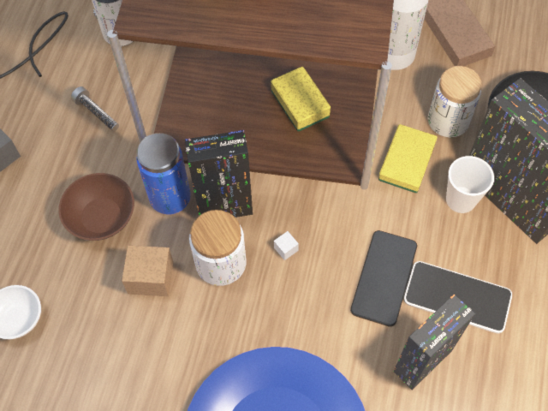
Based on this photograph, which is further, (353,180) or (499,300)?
(353,180)

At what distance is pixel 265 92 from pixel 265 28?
1.093ft

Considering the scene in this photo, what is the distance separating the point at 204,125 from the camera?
1.350 meters

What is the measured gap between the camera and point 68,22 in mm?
1466

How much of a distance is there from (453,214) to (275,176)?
292 millimetres

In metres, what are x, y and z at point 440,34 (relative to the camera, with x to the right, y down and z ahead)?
(0.294, -0.301, 1.420)

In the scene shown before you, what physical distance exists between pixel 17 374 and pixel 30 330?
67mm

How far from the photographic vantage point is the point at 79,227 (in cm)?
126.6

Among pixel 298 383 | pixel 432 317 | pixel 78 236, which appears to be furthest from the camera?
pixel 78 236

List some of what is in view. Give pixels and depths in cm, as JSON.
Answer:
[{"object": "bowl", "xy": [18, 311], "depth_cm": 121.0}, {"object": "bolt", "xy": [85, 100], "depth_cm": 136.3}]

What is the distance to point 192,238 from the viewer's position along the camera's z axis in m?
1.141

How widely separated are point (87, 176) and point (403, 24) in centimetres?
56.3

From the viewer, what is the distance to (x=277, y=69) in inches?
55.14

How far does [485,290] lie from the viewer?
1213mm

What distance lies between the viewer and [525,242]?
125.7cm

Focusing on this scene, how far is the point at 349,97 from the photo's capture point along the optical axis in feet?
4.504

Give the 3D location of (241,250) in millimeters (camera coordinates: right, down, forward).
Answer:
(-48, 65, 1161)

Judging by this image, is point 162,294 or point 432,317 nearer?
point 432,317
